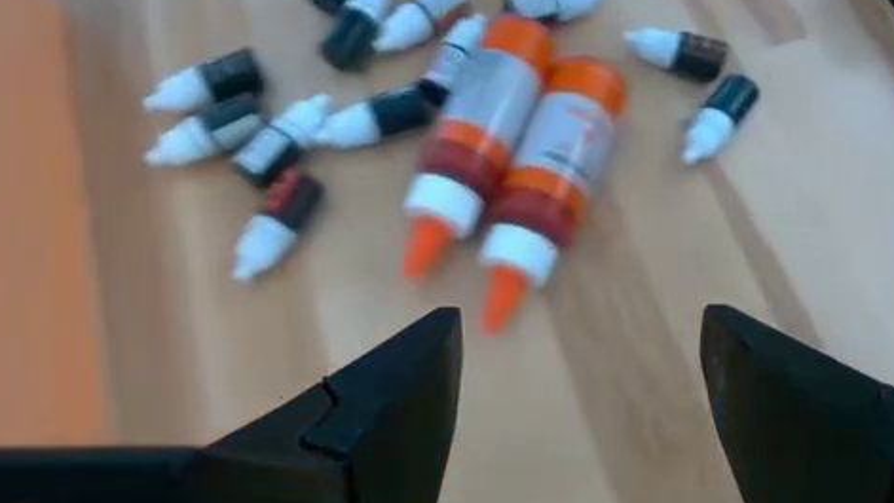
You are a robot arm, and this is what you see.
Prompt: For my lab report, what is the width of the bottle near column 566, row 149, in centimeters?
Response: 3.3

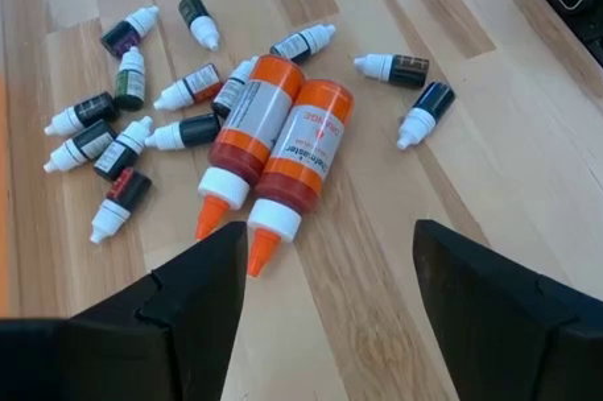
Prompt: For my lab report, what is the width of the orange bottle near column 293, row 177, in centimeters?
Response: 3.4

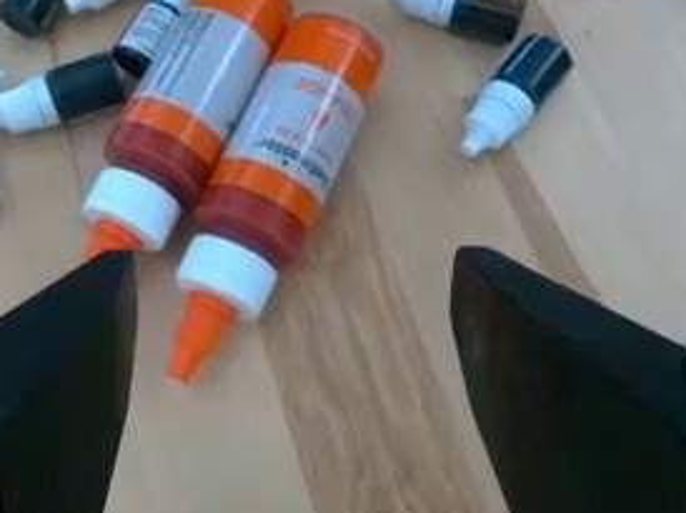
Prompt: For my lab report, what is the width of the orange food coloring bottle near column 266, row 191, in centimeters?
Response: 3.2

